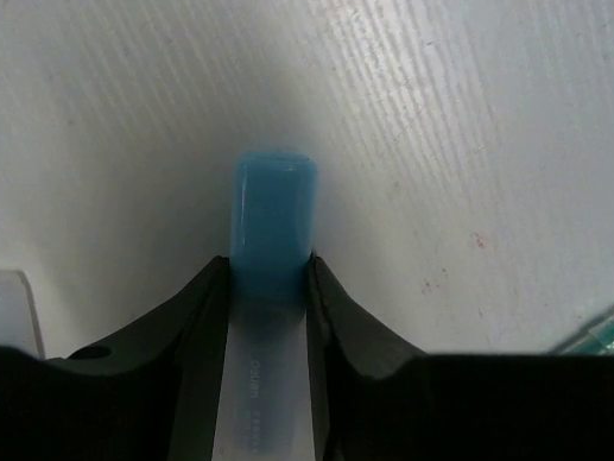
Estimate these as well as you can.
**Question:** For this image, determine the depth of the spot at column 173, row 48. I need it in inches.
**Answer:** It's 5.1 in away.

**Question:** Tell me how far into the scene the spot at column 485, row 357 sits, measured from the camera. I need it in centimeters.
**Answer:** 3.5 cm.

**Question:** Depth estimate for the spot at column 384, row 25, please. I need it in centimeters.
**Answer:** I'd estimate 13.0 cm.

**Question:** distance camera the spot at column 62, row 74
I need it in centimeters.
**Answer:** Roughly 13.1 cm from the viewpoint.

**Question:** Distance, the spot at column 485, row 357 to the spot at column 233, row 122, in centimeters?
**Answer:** Around 11.5 cm.

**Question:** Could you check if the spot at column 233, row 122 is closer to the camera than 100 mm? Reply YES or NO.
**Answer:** NO

